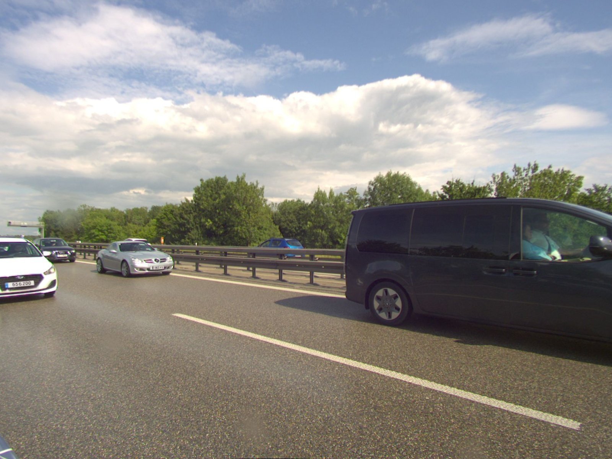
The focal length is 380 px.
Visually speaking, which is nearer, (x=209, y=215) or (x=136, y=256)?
(x=136, y=256)

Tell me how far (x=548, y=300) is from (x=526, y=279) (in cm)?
32

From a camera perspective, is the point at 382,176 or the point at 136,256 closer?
the point at 136,256

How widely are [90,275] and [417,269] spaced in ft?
43.0

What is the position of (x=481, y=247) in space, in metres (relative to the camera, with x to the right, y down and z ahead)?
(2.34, 0.23, 5.33)

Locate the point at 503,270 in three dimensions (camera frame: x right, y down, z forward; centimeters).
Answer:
(254, 51, 516)

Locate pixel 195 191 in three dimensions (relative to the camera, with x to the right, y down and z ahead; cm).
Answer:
(-1852, -621, 6237)

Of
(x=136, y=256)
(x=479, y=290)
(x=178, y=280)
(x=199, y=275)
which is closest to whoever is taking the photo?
(x=479, y=290)

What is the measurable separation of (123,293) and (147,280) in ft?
10.4

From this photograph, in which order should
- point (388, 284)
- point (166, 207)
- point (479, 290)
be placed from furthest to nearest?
point (166, 207) → point (388, 284) → point (479, 290)

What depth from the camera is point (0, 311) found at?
281 inches

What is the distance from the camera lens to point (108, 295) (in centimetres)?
938

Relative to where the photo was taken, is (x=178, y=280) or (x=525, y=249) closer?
(x=525, y=249)

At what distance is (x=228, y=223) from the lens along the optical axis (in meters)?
60.4

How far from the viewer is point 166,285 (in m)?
11.4

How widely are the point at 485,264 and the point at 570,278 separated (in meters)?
0.93

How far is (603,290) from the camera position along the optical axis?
4.52 metres

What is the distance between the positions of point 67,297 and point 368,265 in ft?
24.1

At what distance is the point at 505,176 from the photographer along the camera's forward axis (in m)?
33.5

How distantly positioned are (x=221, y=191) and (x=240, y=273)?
48545mm

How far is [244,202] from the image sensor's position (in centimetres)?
5850

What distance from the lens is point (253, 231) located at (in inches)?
2112

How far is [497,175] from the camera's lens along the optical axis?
33551 millimetres
